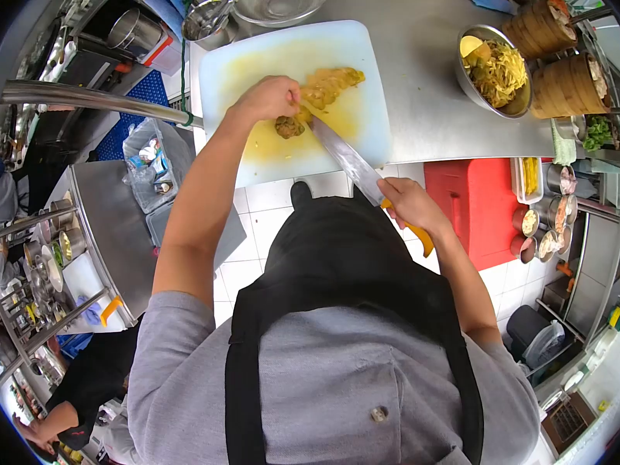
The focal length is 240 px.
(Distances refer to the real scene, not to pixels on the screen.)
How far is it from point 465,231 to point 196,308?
970mm

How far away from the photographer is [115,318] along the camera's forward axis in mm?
619

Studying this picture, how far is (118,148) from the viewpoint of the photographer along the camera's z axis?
4.487 ft

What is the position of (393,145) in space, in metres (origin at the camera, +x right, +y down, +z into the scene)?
(0.182, -0.188, 0.471)

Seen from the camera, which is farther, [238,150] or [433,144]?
[433,144]

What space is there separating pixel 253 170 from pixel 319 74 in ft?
0.80

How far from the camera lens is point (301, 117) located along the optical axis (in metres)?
0.43

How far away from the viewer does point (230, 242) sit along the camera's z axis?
120.7cm

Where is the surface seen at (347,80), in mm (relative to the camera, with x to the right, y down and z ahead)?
(72, -300, 397)

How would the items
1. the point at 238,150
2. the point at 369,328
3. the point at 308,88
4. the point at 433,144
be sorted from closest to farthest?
the point at 369,328 → the point at 238,150 → the point at 308,88 → the point at 433,144

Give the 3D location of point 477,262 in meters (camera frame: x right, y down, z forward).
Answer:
(0.729, 0.140, 0.847)

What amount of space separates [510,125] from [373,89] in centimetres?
40.0

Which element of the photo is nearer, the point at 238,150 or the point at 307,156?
the point at 238,150

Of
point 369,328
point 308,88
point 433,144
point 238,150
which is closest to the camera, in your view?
point 369,328

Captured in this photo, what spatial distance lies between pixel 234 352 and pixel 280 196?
120.2 centimetres

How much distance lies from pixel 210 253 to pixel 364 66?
17.76 inches

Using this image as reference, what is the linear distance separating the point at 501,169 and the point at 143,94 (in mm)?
2212

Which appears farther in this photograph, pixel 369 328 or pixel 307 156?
pixel 307 156

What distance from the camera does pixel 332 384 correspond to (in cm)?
15.4

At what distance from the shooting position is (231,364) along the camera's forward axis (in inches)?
6.64

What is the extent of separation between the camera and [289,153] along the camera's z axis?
456mm

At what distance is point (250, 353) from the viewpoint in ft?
0.59

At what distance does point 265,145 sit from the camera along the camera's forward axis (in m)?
0.45
